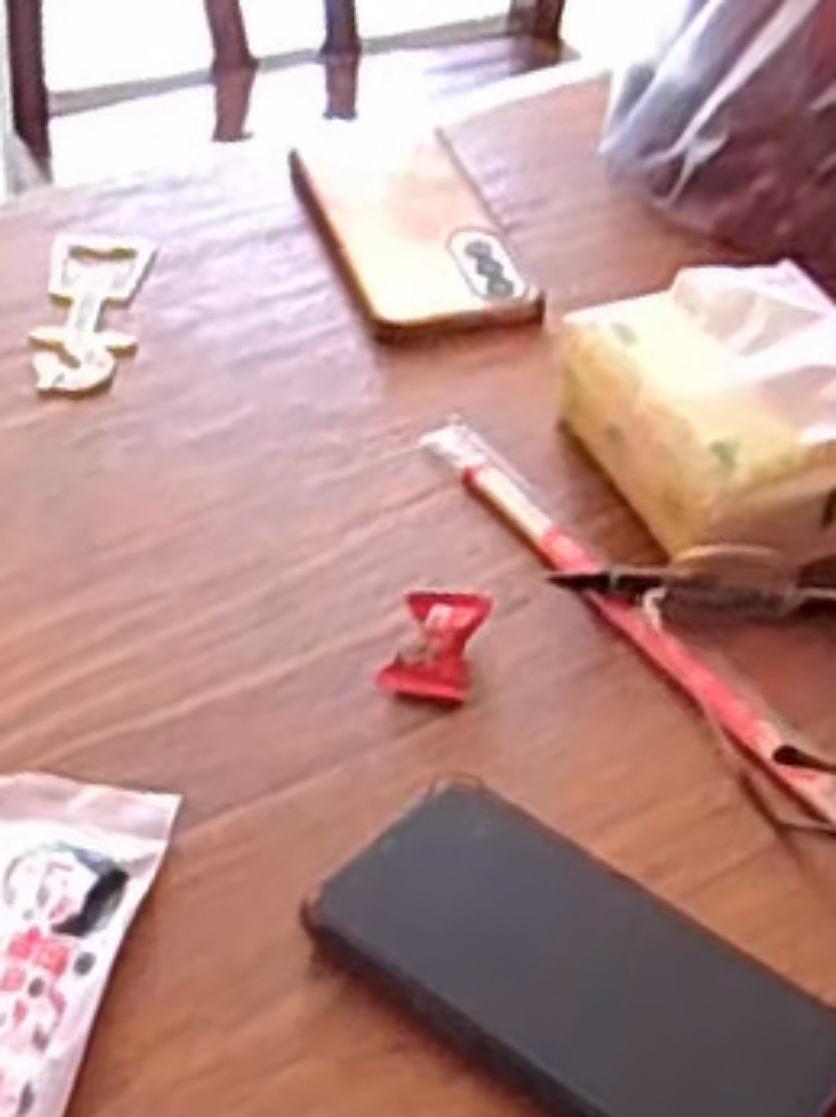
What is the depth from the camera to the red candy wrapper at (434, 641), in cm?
65.5
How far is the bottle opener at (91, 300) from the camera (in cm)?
80.1
